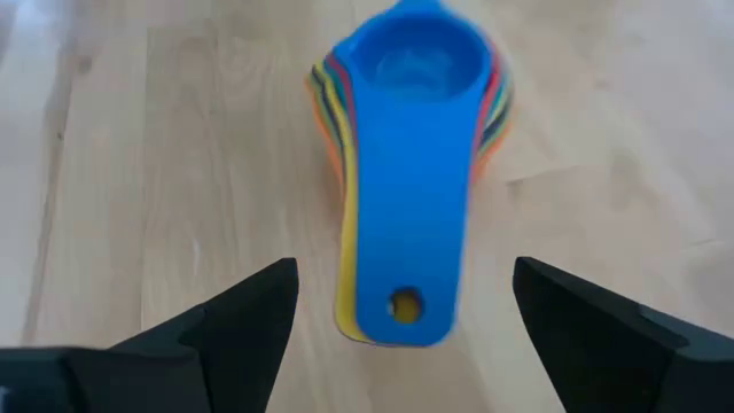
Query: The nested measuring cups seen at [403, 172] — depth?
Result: 0.120m
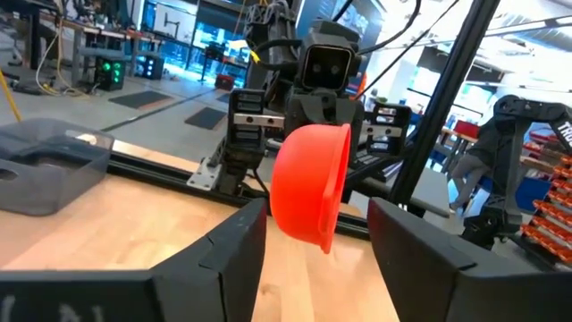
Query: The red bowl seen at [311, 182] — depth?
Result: 0.113m
